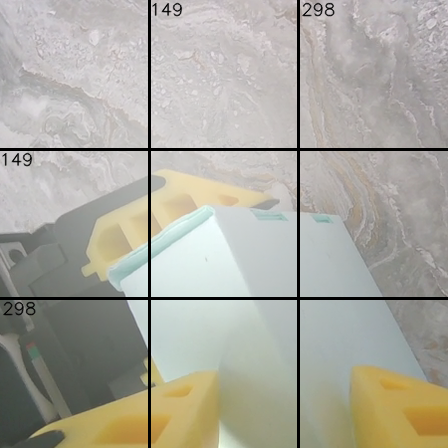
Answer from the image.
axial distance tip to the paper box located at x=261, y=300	0.7 centimetres
